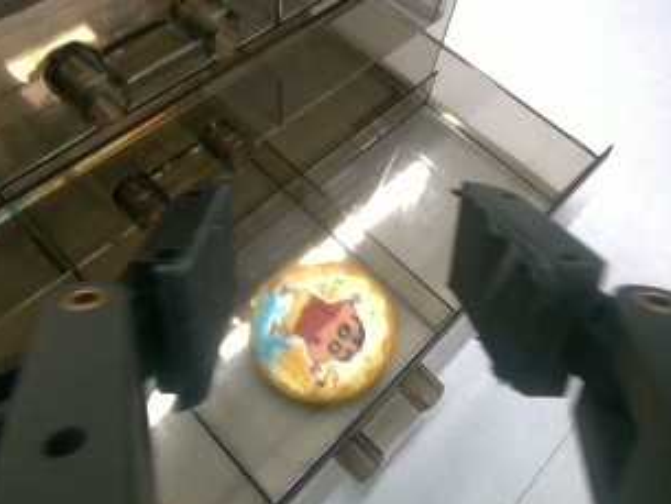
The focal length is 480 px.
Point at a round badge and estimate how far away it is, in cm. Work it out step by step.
Position in the image: (324, 329)
Endpoints: (251, 333), (392, 333)
Span in the image = 392 - 251 = 141 px
True span ≈ 4.4 cm
Distance from the camera = focal length × true span / span in the image = 480 × 4.4 / 141 = 15.0 cm
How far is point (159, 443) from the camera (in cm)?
13.4
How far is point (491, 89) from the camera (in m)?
0.171
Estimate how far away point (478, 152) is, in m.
0.188
